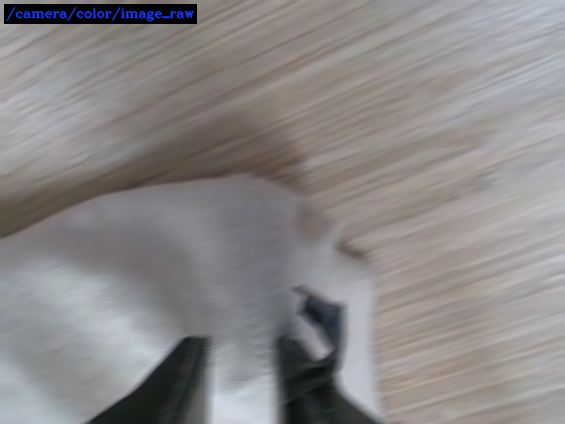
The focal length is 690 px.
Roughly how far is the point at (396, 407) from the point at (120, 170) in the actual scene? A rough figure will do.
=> It's about 117 mm.
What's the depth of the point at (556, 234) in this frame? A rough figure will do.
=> I'd say 173 mm.
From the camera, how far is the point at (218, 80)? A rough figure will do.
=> It's roughly 145 mm from the lens.
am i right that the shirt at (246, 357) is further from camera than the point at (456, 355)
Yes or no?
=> No.
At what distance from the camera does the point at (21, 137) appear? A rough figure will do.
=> 151 mm.
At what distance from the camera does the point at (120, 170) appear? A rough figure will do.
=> Roughly 157 mm.
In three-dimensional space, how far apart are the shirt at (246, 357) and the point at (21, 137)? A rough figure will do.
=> roughly 73 mm
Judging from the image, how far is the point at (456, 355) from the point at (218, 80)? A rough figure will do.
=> It's about 110 mm.
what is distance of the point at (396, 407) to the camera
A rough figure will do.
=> About 216 mm.
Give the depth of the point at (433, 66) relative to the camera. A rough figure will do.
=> Depth: 145 mm.
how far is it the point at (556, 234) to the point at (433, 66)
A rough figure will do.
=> Around 59 mm, point to point.
